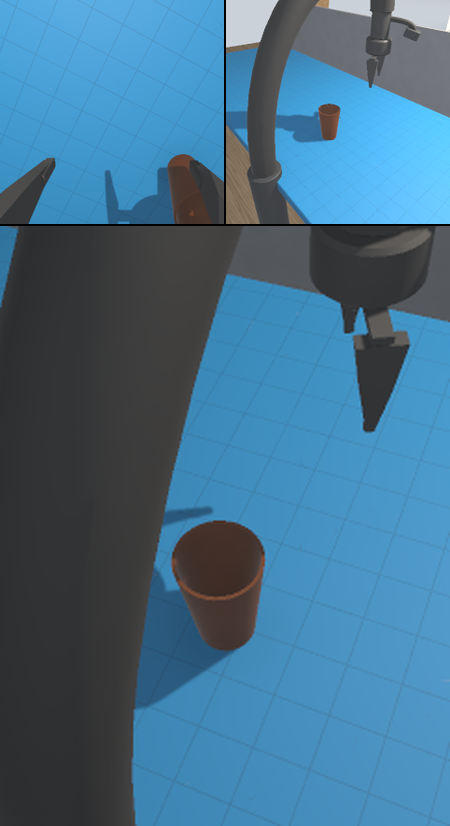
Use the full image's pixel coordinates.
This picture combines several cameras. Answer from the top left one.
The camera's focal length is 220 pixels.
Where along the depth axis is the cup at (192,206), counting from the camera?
31.8 centimetres.
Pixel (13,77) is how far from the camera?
34.1 centimetres.
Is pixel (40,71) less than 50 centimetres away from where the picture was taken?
Yes.
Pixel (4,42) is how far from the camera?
32.7 centimetres.
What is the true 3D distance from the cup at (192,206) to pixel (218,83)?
18.4 centimetres.
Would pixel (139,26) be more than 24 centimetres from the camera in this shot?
Yes.
